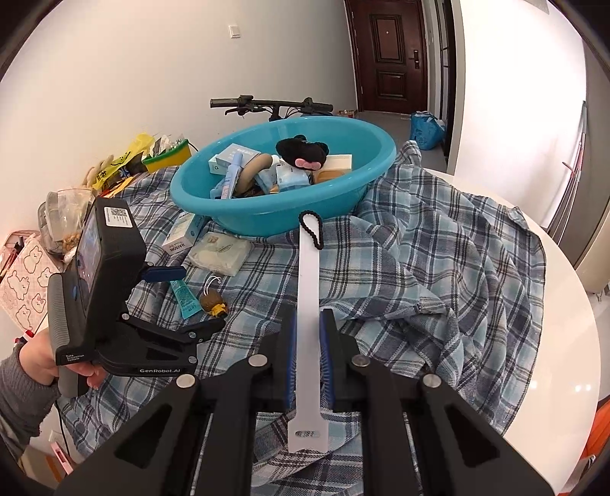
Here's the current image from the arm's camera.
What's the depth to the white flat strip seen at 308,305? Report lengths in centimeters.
~12.5 centimeters.
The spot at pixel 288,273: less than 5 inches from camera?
No.
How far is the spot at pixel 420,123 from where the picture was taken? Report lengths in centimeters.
~200.3 centimeters.
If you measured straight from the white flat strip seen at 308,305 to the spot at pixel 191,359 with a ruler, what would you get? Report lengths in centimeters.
~11.6 centimeters.
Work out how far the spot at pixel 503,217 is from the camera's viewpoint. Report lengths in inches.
~11.5 inches.
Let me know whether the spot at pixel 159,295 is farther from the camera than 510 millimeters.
No.
